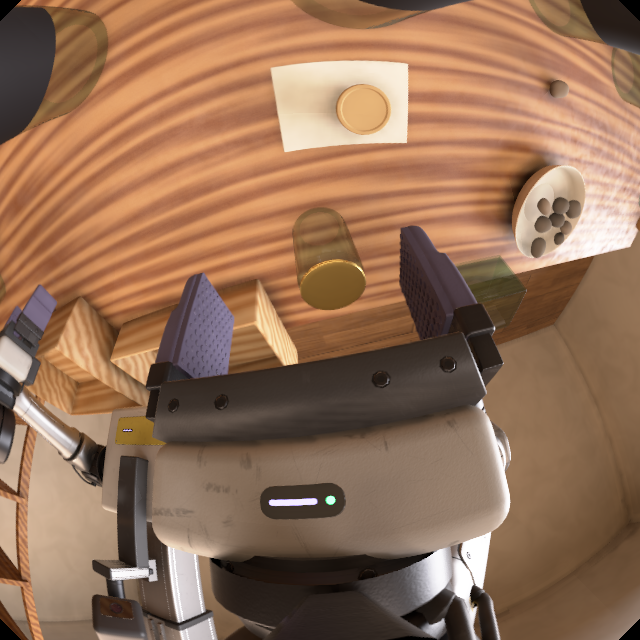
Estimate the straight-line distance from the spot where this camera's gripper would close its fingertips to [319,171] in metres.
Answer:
0.335

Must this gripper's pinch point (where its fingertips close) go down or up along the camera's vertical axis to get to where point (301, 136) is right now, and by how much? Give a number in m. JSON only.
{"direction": "up", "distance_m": 0.254}

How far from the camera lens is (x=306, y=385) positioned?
6.6cm

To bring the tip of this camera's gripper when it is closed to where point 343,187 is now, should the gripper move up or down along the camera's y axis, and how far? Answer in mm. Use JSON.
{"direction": "up", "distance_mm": 204}

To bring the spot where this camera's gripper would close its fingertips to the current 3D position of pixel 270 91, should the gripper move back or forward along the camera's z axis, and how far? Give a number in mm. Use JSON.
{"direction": "forward", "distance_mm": 140}

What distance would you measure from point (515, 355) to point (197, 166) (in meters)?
3.512

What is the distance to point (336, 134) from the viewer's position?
33.3cm

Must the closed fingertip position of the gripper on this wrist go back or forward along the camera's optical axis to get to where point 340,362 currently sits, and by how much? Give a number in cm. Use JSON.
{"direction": "back", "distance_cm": 6.2}

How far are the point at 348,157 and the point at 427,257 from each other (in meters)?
0.362

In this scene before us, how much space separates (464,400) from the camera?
5.4 centimetres

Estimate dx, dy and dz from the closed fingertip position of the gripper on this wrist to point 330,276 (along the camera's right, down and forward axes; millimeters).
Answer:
(21, -37, 224)

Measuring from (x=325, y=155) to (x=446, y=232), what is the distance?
1.010ft

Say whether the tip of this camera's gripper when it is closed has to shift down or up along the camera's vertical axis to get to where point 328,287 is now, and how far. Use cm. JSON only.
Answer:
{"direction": "up", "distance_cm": 2.4}

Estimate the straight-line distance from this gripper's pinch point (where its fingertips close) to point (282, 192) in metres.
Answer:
0.339

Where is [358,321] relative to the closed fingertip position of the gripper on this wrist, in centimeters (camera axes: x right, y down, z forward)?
(30.0, 3.3, 186.3)

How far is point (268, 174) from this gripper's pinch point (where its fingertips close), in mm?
333

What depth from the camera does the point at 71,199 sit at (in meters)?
0.302

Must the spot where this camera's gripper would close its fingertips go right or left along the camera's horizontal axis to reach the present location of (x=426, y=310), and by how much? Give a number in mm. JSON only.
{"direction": "right", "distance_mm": 49}

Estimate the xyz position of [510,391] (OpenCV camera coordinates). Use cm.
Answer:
(216.4, 81.2, 237.7)

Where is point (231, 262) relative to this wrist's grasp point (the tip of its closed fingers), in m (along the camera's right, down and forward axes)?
(-0.170, -0.094, 0.370)
